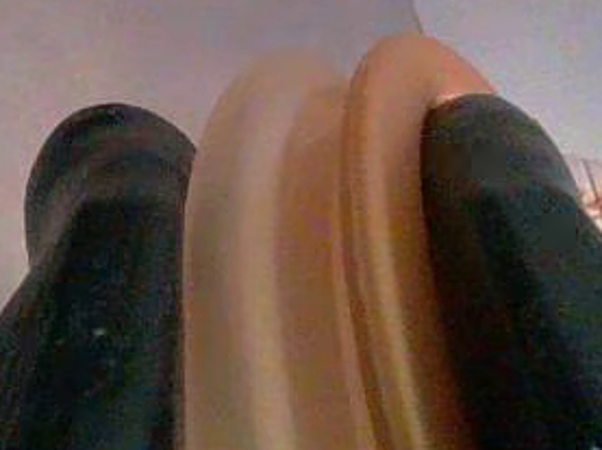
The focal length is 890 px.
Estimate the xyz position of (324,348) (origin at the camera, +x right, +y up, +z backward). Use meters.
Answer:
(0.002, -0.009, -0.070)

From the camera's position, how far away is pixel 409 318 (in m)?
0.071

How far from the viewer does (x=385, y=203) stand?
0.077 metres

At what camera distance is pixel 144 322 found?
6.6 cm

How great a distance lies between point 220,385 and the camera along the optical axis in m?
0.067

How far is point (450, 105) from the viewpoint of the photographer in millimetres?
90

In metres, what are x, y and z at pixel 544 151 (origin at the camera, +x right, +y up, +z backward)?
(0.022, 0.007, -0.084)

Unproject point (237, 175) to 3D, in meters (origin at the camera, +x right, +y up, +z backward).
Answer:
(-0.006, 0.005, -0.080)

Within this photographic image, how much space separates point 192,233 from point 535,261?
0.028m

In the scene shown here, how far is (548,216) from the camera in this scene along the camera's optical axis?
7.0cm

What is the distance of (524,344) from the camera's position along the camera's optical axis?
0.205ft

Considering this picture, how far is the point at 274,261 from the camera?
0.073 metres

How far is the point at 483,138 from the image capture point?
0.081m
